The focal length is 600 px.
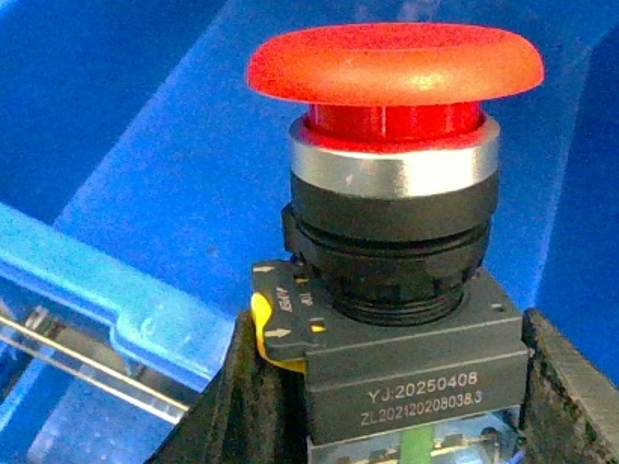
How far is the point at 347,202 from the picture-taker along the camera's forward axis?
0.242 feet

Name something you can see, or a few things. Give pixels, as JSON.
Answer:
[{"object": "box", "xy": [56, 83]}]

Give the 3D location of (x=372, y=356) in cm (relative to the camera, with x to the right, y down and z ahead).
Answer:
(0.8, 1.6, 7.8)

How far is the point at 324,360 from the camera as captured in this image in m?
0.077

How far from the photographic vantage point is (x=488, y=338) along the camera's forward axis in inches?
3.17

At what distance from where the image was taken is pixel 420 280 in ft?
0.247

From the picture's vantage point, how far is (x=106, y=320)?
0.198m

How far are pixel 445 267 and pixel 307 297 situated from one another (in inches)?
0.85

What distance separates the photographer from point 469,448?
89 mm

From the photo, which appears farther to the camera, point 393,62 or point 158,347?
point 158,347

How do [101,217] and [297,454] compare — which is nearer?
[297,454]

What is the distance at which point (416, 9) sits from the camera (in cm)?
52.5

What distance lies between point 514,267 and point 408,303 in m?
0.377

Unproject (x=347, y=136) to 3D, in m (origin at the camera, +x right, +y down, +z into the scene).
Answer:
(0.005, -0.012, 0.075)

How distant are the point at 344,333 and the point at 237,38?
0.424 m

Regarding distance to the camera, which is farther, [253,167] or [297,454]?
[253,167]

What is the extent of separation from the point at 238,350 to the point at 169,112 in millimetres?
361

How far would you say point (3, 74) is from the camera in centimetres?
24.5
